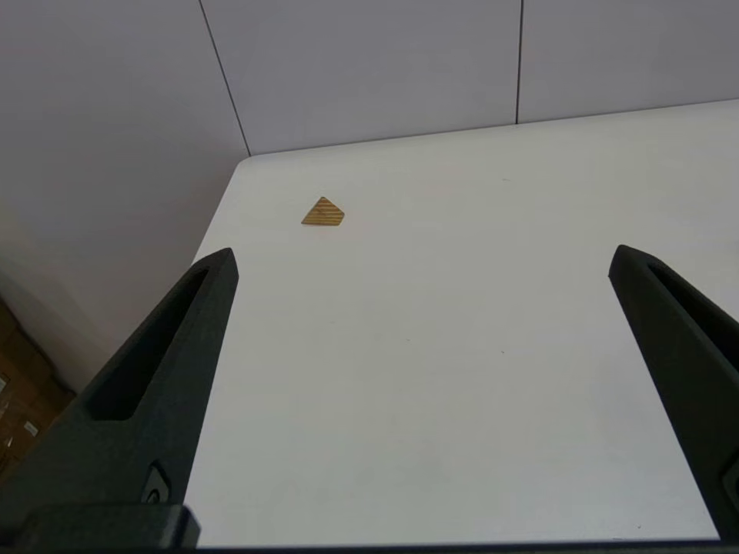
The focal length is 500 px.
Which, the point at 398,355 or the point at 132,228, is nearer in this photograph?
the point at 398,355

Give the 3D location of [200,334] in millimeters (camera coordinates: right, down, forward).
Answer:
(-32, 11, 97)

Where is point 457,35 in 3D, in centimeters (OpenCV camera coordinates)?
(11.6, -31.8, 64.9)

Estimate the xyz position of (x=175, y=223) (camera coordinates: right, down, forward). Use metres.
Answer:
(-0.324, -0.089, 0.849)

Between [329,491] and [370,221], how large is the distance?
321mm

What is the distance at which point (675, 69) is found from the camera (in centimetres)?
66.8

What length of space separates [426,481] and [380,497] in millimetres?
32

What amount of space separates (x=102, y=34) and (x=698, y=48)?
0.791 m

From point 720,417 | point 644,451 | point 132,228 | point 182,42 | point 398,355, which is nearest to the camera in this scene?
point 720,417

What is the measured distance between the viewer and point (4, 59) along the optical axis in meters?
0.684

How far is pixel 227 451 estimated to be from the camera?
372mm

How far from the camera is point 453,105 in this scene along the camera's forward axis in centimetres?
70.9

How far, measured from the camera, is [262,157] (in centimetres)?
75.2

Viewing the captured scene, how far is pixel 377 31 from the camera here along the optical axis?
649mm

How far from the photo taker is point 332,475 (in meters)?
0.344

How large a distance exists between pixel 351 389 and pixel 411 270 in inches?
5.98

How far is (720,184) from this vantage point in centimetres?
54.0

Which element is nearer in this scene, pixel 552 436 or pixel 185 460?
pixel 185 460

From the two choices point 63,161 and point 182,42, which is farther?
point 63,161

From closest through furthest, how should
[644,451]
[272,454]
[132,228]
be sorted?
[644,451] < [272,454] < [132,228]

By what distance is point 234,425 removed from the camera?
1.273 feet

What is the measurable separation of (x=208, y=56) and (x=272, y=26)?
0.097 m

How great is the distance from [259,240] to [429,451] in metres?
0.334
